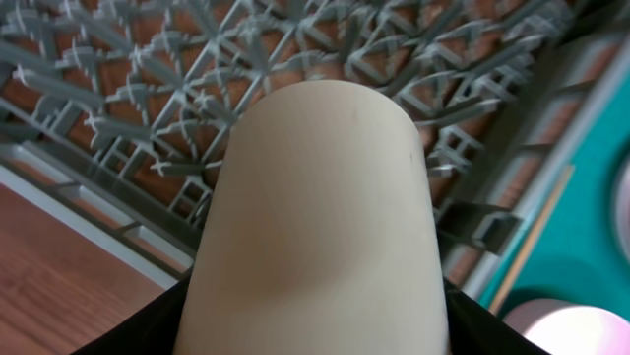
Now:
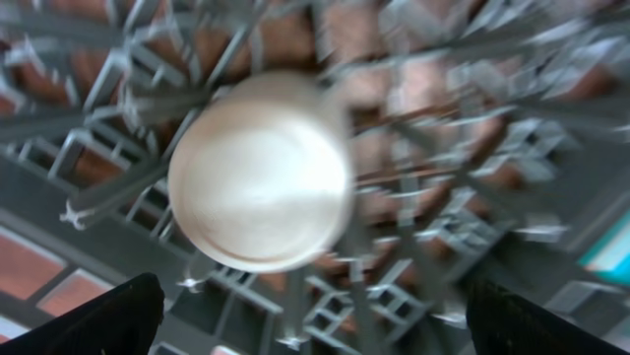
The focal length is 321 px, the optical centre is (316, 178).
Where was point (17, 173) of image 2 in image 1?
[98, 170]
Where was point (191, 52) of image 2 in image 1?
[225, 91]
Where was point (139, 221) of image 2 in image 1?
[177, 211]
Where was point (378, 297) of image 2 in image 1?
hidden
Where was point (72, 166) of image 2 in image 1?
[132, 171]
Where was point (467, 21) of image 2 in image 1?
[402, 67]
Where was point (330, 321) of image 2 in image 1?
hidden
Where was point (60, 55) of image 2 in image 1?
[142, 92]
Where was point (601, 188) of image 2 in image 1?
[503, 161]
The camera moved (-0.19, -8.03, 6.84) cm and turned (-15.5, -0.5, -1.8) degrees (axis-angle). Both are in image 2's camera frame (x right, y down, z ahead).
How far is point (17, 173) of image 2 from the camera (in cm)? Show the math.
Same point in image 1: (98, 170)
Lens distortion: small
Without the rotation = (98, 170) rotated by (15.5, 0.5, 1.8) degrees = (94, 73)
Disparity in y = 73 - 173 = -100 px
Pixels from centre = 73 - 178 = -105 px
Depth = (focal length * move down - pixels from centre * move ahead) / disparity = (321 * (-8.03) - (-105) * 6.84) / (-100) = (-2577.63 - (-718.2)) / (-100) = -1859.43 / (-100) = 18.6 cm
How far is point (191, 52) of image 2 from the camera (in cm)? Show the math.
Same point in image 1: (225, 91)
Lens distortion: small
Without the rotation = (225, 91) rotated by (15.5, 0.5, 1.8) degrees = (222, -15)
Disparity in y = -15 - 52 = -67 px
Pixels from centre = -15 - 178 = -193 px
Depth = (focal length * move down - pixels from centre * move ahead) / disparity = (321 * (-8.03) - (-193) * 6.84) / (-67) = (-2577.63 - (-1320.12)) / (-67) = -1257.51 / (-67) = 18.8 cm
